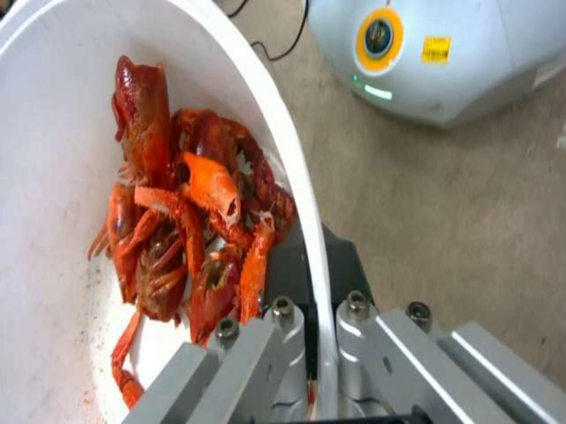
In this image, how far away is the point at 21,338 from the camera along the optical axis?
0.564 ft

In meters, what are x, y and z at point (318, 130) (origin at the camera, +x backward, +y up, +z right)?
(-0.859, 0.183, 0.105)

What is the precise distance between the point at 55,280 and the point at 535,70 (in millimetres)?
662

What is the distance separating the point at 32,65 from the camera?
0.151m

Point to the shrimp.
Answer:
(183, 218)

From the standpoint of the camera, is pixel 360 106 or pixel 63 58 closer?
pixel 63 58

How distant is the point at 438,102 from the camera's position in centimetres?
52.3

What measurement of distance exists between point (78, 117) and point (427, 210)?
70.1 cm

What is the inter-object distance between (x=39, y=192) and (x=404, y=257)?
717mm

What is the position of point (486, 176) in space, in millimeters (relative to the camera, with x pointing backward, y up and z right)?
(-626, 58, 444)

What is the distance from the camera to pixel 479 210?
24.85 inches

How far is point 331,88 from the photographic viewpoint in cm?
83.4

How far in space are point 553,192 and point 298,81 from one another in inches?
25.66

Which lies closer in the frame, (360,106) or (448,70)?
(448,70)

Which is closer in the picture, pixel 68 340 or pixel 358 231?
pixel 68 340

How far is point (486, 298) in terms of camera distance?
624 millimetres

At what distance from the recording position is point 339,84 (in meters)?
0.822

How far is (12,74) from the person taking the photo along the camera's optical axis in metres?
0.149
